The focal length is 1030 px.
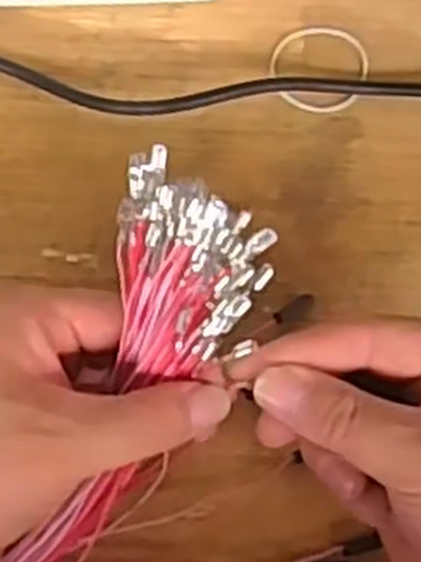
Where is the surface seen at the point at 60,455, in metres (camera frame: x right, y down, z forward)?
(-0.048, 0.055, 0.329)

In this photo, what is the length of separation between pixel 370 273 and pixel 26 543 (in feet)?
0.626

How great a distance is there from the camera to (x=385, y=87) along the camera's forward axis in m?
0.495

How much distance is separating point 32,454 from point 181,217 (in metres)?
0.089

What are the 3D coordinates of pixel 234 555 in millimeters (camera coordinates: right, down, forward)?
(10, 112, 422)

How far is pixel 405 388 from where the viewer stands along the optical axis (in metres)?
0.365

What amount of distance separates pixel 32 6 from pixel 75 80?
0.145 feet

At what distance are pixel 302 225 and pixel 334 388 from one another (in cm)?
13.4

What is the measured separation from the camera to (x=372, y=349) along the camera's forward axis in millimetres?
360

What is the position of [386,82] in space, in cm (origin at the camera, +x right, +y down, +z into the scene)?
(8.4, -9.5, 49.7)

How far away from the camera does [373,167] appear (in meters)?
0.480

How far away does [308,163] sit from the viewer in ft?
1.574

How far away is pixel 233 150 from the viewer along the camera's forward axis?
47.8 centimetres

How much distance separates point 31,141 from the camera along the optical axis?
1.544 ft

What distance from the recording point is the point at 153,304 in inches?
13.74

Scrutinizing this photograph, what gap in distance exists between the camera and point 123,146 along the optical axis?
1.540 feet
